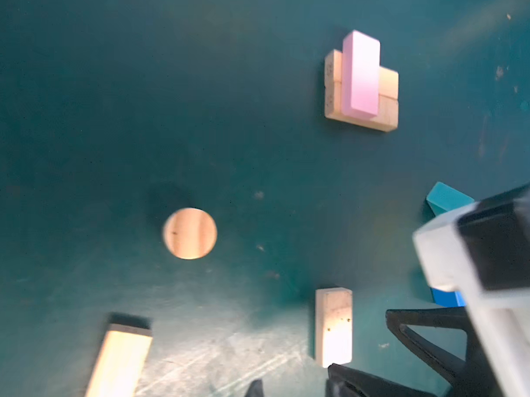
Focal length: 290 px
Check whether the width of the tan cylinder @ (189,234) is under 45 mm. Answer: Yes.
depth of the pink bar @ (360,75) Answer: Around 243 mm.
